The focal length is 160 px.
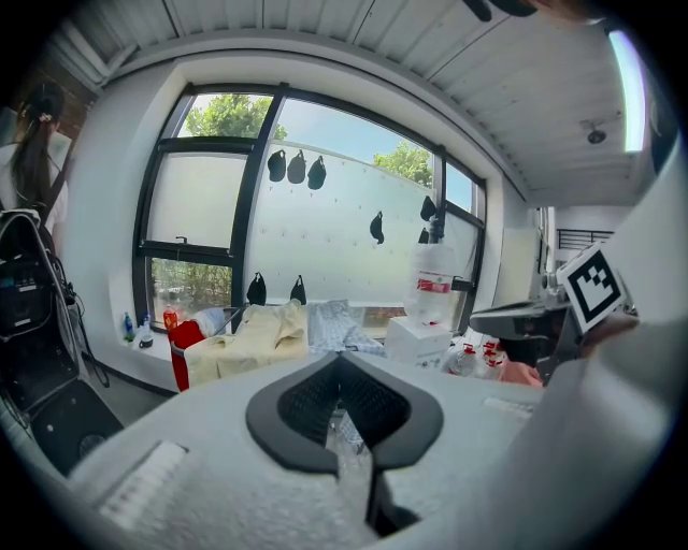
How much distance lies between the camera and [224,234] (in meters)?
0.978

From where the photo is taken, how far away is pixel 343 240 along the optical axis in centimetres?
126.2

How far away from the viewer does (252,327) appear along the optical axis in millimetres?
590

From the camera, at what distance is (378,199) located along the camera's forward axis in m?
1.296

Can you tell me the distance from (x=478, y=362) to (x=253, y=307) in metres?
1.917

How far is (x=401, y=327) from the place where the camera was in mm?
875

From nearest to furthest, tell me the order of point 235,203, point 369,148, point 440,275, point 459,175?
point 440,275 < point 235,203 < point 369,148 < point 459,175

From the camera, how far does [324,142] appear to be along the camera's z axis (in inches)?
43.49

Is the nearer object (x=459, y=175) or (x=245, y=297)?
(x=245, y=297)

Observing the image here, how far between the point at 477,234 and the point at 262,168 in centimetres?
246.8

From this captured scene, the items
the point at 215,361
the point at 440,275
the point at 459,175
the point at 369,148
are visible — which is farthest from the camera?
the point at 459,175

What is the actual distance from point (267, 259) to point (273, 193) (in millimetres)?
483

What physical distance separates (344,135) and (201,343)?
1.660m

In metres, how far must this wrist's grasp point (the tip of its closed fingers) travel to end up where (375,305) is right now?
1.387

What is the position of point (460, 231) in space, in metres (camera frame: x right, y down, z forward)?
(1.406, -0.485, 1.587)

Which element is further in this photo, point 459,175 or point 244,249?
point 459,175

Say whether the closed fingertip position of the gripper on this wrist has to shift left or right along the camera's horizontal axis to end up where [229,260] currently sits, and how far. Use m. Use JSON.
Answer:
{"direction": "left", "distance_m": 0.746}

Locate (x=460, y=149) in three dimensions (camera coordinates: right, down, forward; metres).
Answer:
(1.354, -1.377, 1.288)

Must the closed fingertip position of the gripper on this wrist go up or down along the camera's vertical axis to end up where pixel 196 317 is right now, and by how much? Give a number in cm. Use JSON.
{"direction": "down", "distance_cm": 14.1}

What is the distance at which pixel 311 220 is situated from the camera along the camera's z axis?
117.2 centimetres

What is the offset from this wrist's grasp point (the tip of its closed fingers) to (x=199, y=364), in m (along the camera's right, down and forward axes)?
(-0.419, 0.217, 0.244)

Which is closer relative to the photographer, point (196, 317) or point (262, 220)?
point (196, 317)

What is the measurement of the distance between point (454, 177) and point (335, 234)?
1.664 metres

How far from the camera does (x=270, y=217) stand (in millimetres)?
1088

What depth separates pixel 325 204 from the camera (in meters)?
1.182

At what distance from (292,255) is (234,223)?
1.498ft

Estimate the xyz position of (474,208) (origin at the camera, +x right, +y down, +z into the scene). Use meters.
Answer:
(1.819, -0.866, 1.718)
